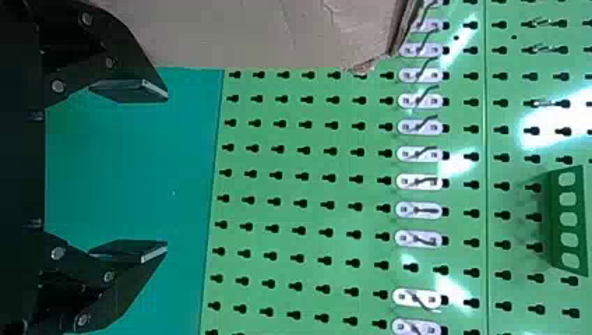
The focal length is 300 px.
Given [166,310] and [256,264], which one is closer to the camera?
[166,310]

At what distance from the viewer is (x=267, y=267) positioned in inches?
22.72

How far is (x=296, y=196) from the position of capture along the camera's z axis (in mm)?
586

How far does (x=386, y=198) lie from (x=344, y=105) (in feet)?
0.652

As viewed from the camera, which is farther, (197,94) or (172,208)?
(197,94)

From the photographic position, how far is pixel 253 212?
1.948ft

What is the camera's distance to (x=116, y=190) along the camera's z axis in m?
0.365

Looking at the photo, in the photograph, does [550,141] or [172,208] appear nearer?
[172,208]

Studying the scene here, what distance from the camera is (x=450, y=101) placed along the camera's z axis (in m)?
0.570

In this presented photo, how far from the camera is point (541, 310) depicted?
1.681 feet

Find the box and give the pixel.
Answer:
[279,35]

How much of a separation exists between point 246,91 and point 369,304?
0.480m

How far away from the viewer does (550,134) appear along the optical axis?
537 millimetres

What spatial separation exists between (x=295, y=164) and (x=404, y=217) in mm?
227

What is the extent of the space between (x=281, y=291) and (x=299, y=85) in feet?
1.326

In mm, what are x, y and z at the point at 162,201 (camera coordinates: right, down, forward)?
(-203, 47, 452)

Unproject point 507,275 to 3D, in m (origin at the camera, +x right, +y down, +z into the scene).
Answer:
(0.369, 0.186, 0.524)

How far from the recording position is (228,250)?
59.0 cm
